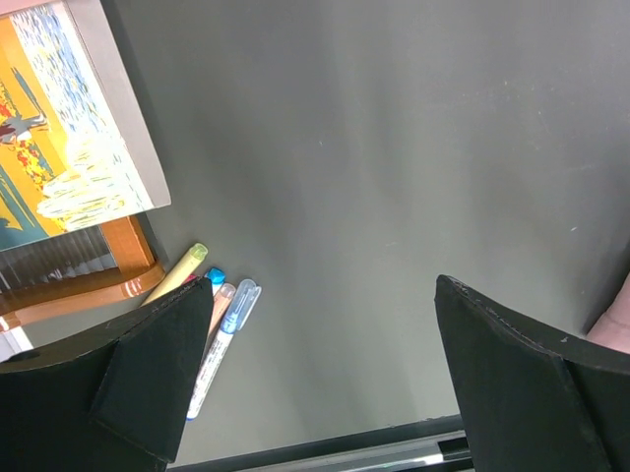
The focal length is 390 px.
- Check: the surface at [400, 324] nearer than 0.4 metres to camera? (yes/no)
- Yes
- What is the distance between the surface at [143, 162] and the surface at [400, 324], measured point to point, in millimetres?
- roughly 203 millimetres
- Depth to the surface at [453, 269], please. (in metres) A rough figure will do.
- Maybe 0.27 metres.
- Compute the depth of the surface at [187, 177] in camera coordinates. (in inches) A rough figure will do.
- I'd say 10 inches.
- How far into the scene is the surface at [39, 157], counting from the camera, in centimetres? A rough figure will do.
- I'd say 19 centimetres.
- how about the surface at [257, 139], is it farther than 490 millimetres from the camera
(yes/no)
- No
